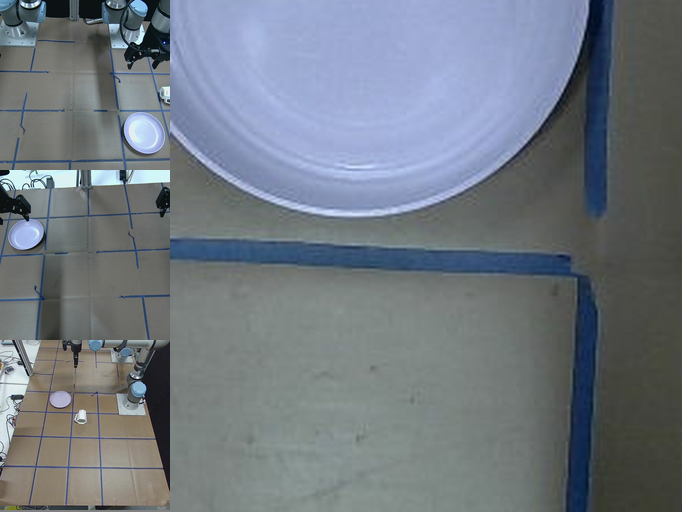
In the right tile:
Is the surface at <346, 69> nearer than 30 cm to the camera or not? Reply YES or NO.
Answer:
NO
Please tell me the depth of the surface at <628, 351> as seen from the camera. Report lengths in cm.
Answer:
Somewhere near 47.6 cm.
What's the distance to the surface at <596, 470> from the camera position in cm?
Answer:
Roughly 48.3 cm.
The surface at <628, 351> is how far from the surface at <541, 449> in cm?
Answer:
My estimate is 6.0 cm.
Distance of the surface at <541, 449> from camera < 110 cm? Reply YES or NO.
Answer:
YES
Estimate the camera's range to the surface at <339, 403>. Report lengths in cm.
Answer:
Approximately 49.4 cm.
Could you estimate how far the surface at <523, 431> is from the camera in cm?
Answer:
48.5 cm.
